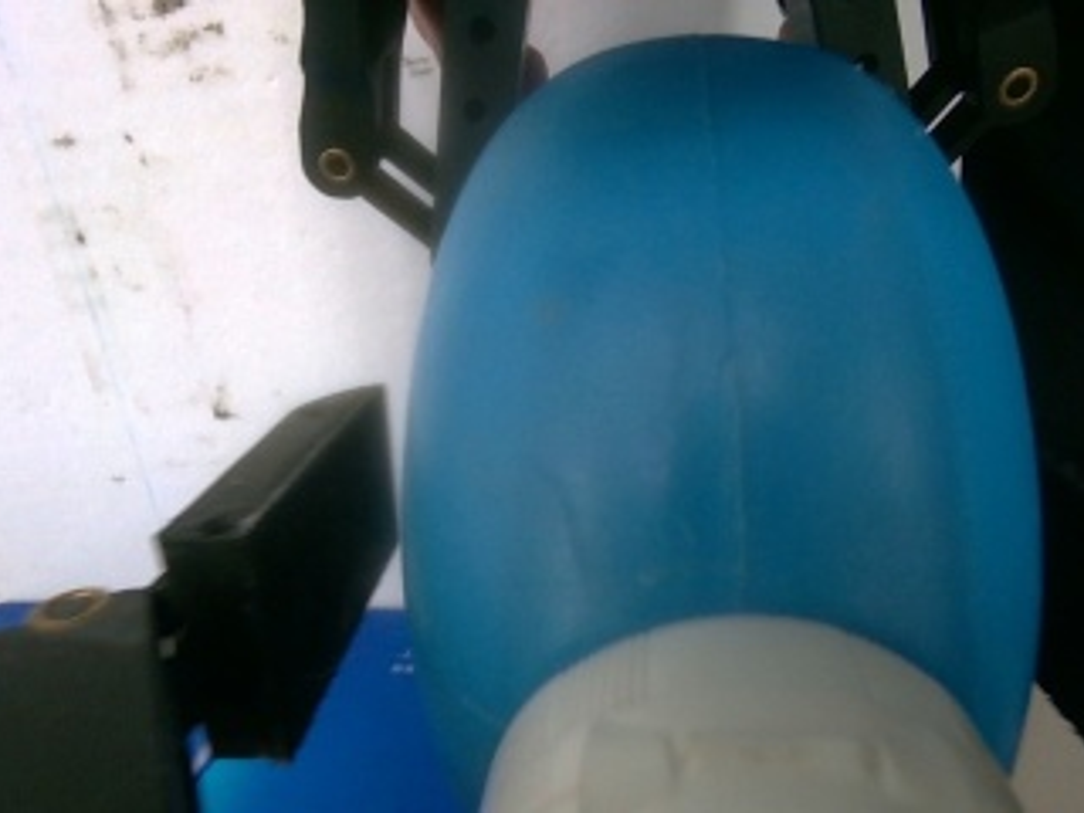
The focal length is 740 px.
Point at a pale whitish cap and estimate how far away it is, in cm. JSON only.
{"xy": [740, 713], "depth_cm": 5.2}
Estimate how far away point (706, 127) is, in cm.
6.7
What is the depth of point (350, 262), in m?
0.250
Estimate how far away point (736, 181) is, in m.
0.064
